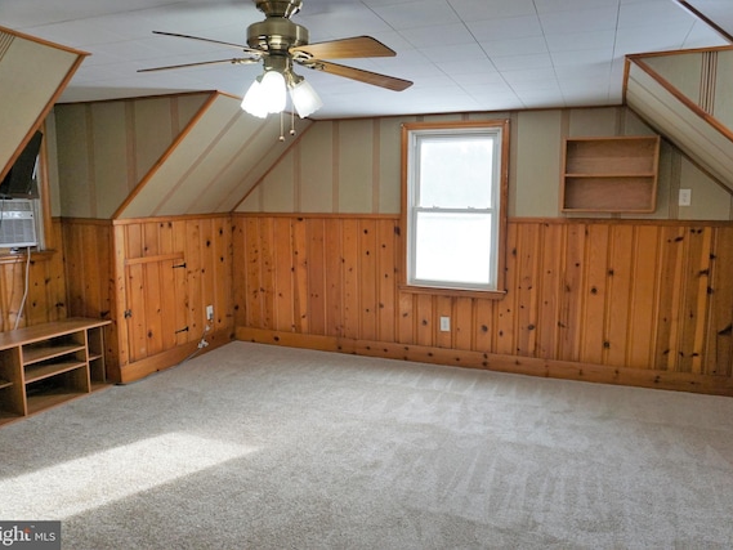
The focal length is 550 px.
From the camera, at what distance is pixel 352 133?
4658 mm

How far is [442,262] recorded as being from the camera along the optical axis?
14.8ft

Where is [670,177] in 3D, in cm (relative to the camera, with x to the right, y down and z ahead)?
(209, -67, 375)

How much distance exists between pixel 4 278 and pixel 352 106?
8.72 ft

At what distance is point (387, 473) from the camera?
274 centimetres

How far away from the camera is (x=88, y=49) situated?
255 centimetres

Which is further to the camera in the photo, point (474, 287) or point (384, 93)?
point (474, 287)

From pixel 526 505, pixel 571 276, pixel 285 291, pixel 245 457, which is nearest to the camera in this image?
pixel 526 505

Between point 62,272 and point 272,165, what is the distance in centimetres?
189

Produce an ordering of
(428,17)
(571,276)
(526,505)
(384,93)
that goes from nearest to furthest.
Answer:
(428,17), (526,505), (384,93), (571,276)

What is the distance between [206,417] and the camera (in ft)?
11.4

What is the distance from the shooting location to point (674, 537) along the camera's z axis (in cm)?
219

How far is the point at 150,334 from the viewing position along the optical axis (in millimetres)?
4341

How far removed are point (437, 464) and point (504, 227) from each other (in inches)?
80.8

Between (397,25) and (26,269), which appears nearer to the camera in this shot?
(397,25)

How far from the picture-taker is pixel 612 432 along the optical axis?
10.5ft

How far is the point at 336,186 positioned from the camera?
478 centimetres

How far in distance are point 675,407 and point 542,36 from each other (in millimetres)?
2598

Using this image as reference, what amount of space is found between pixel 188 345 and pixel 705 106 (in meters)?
4.03

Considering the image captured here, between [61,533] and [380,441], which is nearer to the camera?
[61,533]

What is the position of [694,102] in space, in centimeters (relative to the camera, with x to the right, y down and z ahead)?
(149, -78, 247)

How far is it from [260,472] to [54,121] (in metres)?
3.05

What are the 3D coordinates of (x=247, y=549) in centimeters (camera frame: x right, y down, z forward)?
(-46, 106, 216)
